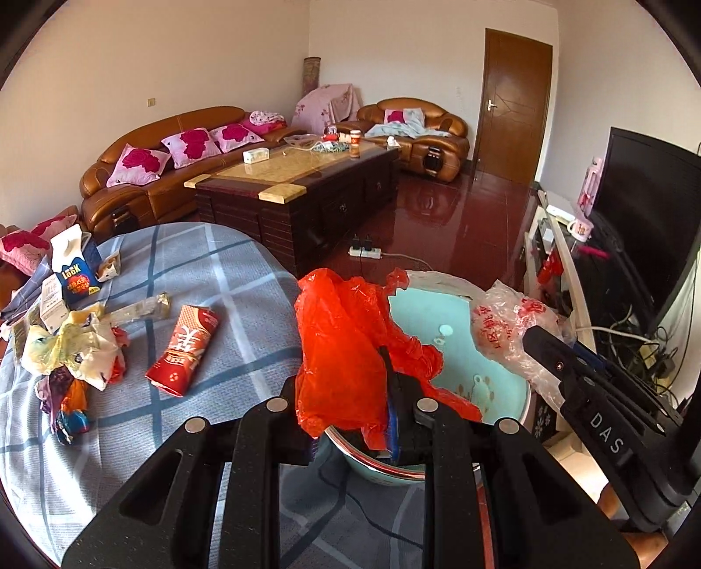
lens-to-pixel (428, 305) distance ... 0.32 m.
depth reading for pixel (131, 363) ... 0.20 m.
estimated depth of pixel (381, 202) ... 1.80 m.
